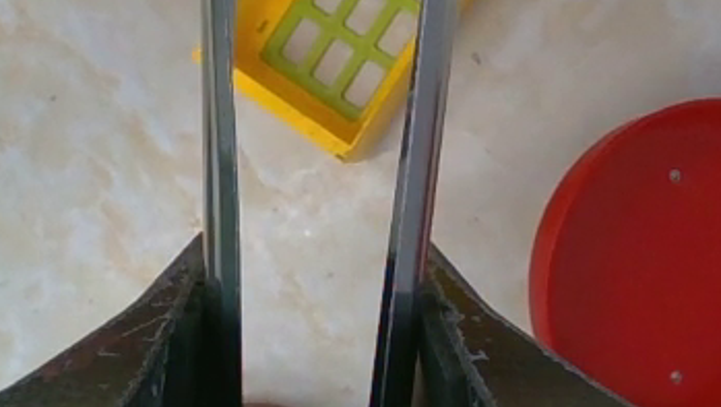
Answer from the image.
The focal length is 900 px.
Q1. From where the camera stands, is point column 688, row 180 or point column 160, row 358 closer? Use a full sentence.
A1. Of point column 688, row 180 and point column 160, row 358, the lower depth value goes to point column 160, row 358.

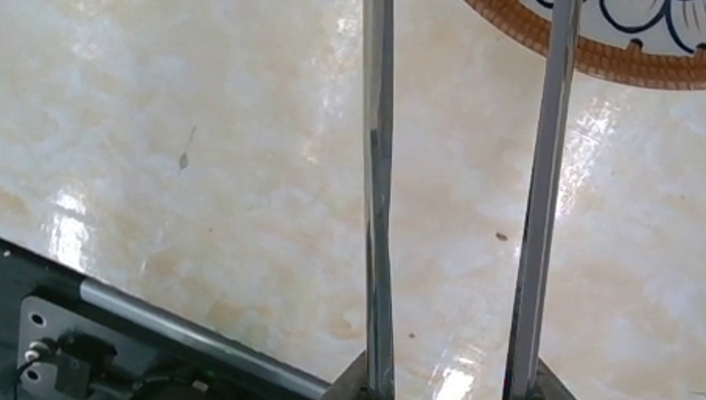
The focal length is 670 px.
Q2. From where the camera stands, is point column 24, row 316 or point column 429, row 98 closer? Use a full sentence.
A2. Of point column 24, row 316 and point column 429, row 98, the lower depth value goes to point column 429, row 98.

